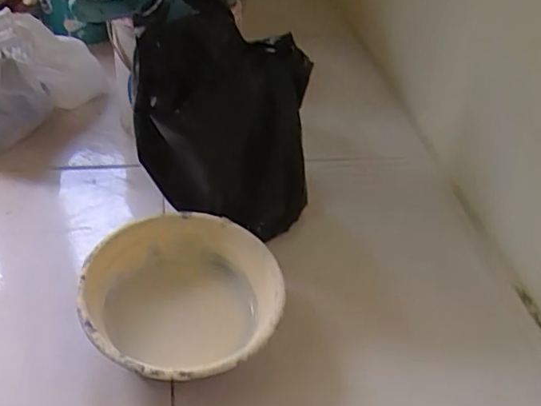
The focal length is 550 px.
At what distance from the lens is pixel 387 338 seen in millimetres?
605

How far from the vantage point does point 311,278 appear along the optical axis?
0.655 m

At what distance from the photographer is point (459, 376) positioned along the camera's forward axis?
22.92 inches

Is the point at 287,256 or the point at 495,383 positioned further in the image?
the point at 287,256

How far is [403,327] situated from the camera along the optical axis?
61.7cm

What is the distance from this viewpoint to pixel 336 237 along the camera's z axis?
0.724 meters

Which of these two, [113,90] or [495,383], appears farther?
[113,90]

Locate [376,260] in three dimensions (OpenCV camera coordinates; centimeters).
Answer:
(12.7, 6.9, 69.0)

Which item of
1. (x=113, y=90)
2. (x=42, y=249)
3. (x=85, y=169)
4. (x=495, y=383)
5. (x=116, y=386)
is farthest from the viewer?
(x=113, y=90)

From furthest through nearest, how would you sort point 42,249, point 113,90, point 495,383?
point 113,90 > point 42,249 > point 495,383

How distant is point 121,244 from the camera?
59.4 centimetres

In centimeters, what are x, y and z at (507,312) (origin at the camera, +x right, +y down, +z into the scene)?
(25.8, 12.1, 64.8)

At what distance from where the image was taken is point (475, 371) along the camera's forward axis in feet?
1.938

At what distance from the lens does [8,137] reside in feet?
2.418

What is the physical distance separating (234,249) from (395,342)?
0.194 meters

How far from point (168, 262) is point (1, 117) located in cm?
34.3

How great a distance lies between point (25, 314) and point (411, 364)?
1.358 feet

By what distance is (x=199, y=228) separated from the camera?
2.030ft

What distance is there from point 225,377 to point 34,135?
469 millimetres

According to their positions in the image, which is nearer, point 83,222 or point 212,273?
point 212,273

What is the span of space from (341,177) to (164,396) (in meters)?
0.410

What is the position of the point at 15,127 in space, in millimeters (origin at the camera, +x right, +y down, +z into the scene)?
(-355, -105, 736)

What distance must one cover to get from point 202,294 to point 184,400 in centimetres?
11.7
